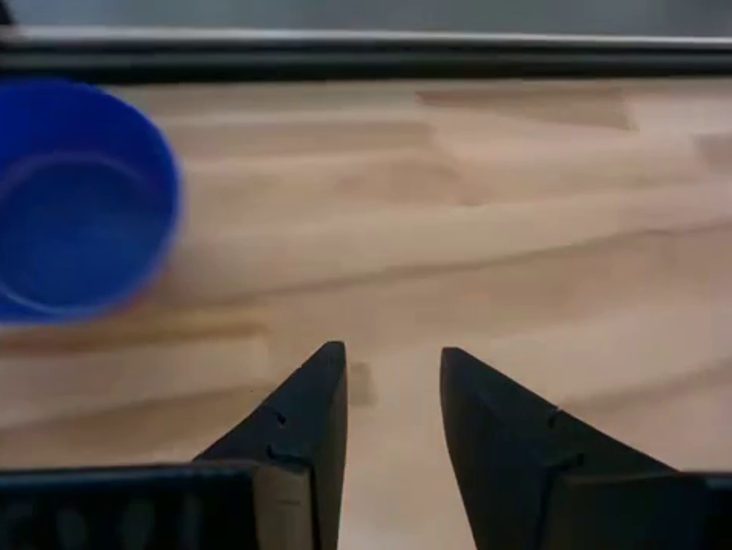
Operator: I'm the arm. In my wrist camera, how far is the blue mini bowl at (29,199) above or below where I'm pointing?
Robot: Up: 6 mm
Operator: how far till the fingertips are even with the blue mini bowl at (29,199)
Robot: 163 mm
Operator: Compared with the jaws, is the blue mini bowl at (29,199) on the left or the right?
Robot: Left
